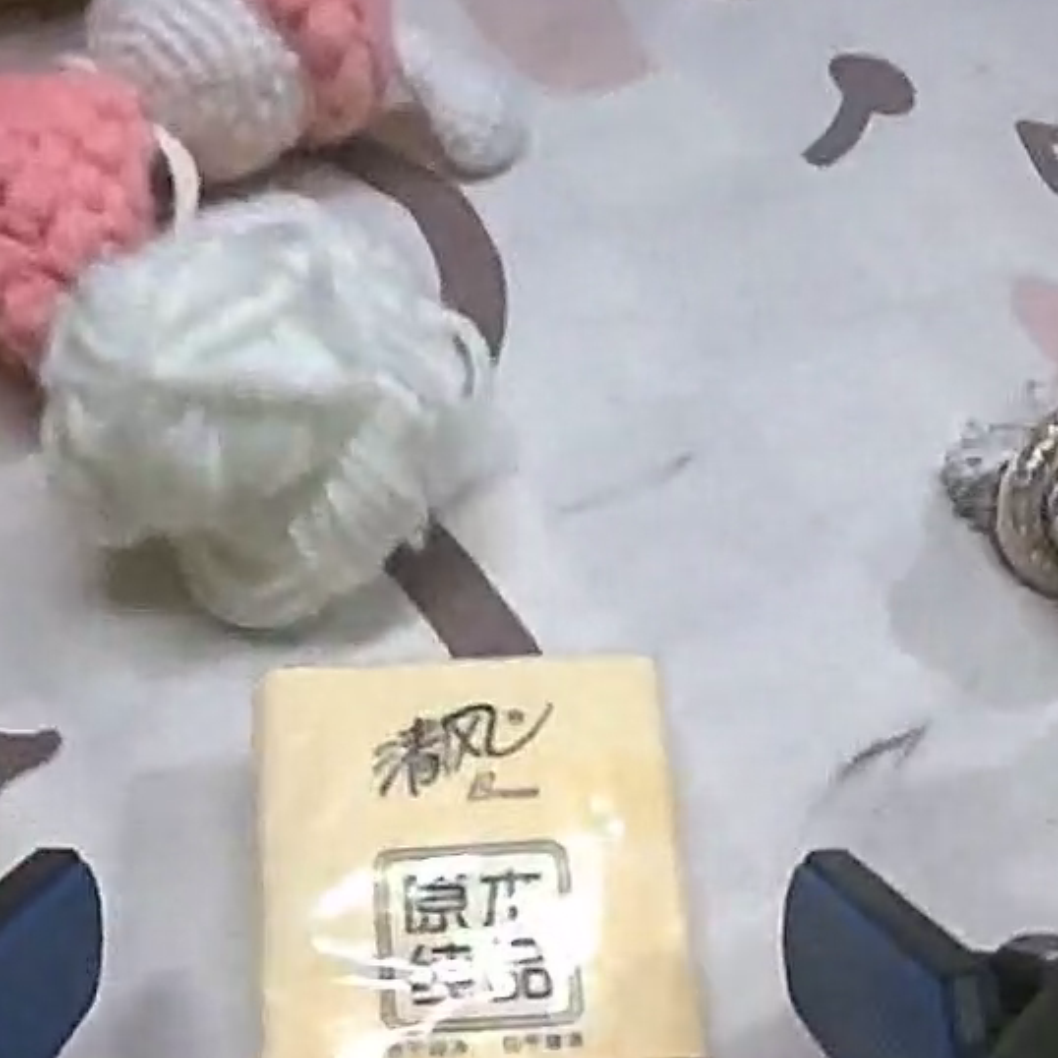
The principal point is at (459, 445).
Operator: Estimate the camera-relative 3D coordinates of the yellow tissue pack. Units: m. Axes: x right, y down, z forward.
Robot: (0.005, 0.048, 0.165)
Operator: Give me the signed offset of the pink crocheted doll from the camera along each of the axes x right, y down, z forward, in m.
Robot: (-0.054, -0.065, 0.222)
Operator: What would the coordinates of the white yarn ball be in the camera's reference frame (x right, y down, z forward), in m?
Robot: (-0.023, -0.016, 0.184)
